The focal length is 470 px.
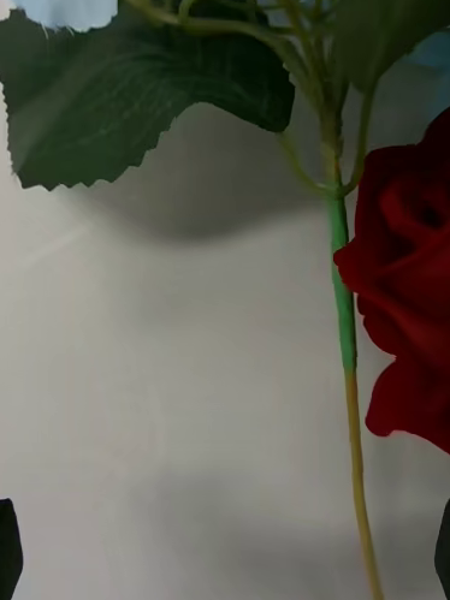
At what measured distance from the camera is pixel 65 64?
11.7cm

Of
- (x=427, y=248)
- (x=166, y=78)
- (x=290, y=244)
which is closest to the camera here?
(x=427, y=248)

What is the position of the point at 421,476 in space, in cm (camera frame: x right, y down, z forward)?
(6.3, 5.7, 15.2)

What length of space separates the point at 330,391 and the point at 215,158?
3.27 inches

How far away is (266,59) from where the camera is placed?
4.35 inches

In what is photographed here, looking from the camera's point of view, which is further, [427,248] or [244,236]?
[244,236]

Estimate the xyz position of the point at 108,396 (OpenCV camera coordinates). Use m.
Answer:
(-0.040, 0.033, 0.165)

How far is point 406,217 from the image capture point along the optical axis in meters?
0.088

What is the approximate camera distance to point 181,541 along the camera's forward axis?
16.8 cm

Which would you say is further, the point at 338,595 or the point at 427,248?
the point at 338,595

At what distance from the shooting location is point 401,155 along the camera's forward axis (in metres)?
0.107

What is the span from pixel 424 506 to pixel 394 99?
12.9cm

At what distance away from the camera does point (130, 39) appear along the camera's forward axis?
112mm

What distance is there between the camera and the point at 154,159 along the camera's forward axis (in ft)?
0.496

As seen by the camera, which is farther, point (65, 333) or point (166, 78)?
point (65, 333)

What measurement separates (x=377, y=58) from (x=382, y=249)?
39 mm

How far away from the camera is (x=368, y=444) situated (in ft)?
0.502

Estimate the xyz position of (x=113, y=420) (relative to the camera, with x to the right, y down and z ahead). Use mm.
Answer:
(-38, 42, 166)

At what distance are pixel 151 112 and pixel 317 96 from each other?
0.122 ft

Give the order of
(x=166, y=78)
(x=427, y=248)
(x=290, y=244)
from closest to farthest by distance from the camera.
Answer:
(x=427, y=248)
(x=166, y=78)
(x=290, y=244)

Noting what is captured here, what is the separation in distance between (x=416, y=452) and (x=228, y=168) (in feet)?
0.356

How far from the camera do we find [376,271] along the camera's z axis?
8.6cm

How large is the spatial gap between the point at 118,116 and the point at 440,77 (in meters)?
0.094
